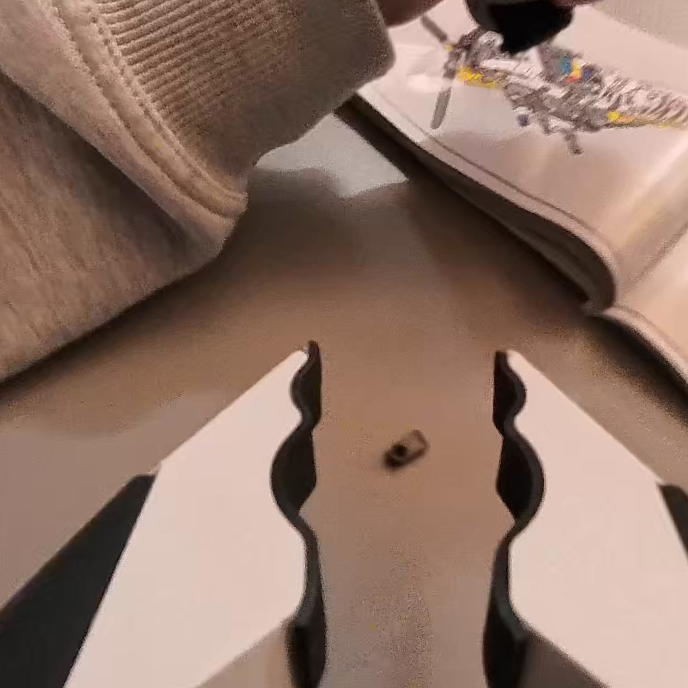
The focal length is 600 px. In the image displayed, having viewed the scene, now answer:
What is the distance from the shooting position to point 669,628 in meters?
0.063

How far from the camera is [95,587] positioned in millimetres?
76

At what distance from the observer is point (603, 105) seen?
0.259m

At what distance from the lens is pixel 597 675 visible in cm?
5.8

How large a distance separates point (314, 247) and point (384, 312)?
0.039m

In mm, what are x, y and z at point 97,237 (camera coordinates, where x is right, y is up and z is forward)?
(-71, 30, 194)

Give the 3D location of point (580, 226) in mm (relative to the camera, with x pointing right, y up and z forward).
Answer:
(92, 43, 222)

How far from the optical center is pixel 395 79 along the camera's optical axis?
0.271m

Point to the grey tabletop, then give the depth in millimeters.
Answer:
(469, 263), 251 millimeters

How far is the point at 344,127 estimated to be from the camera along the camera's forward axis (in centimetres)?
27.3

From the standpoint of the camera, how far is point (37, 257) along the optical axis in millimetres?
190

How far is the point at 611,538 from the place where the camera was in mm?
75
